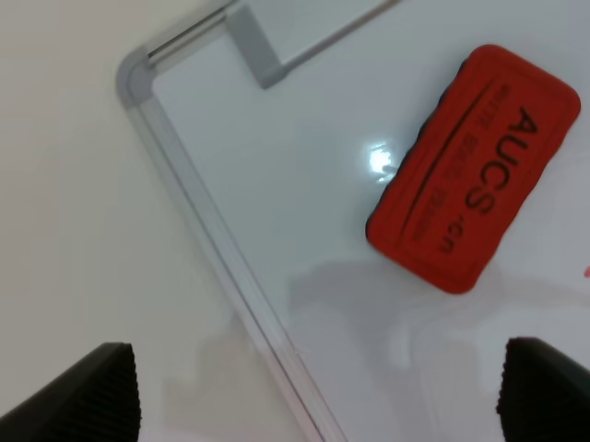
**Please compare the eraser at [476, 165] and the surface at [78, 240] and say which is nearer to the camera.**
the eraser at [476, 165]

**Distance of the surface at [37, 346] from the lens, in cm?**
around 28.3 centimetres

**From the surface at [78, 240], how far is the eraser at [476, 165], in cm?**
around 19.3 centimetres

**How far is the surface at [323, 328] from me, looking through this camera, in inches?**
around 10.4 inches

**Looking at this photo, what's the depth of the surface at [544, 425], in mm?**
around 96 millimetres

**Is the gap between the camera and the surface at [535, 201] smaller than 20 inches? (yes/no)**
yes

